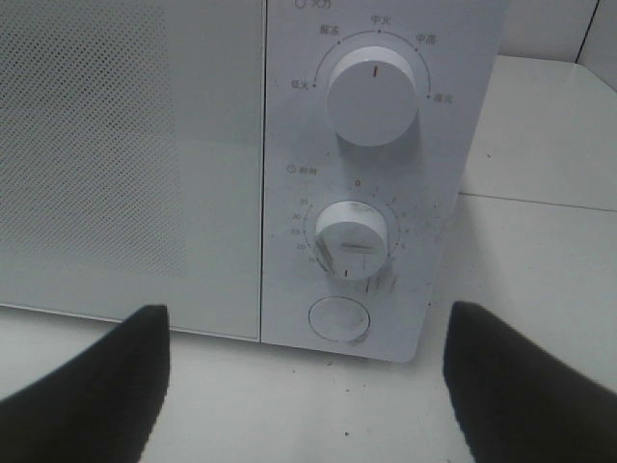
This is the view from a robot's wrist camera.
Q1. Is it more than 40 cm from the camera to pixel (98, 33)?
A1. no

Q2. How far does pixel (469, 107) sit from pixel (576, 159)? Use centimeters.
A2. Looks like 50 cm.

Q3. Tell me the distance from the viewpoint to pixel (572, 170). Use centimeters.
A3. The camera is 60 cm from pixel (572, 170).

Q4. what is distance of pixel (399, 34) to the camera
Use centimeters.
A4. That's 20 cm.

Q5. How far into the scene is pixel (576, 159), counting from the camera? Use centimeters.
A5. About 63 cm.

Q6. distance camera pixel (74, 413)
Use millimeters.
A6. Maybe 73 mm.

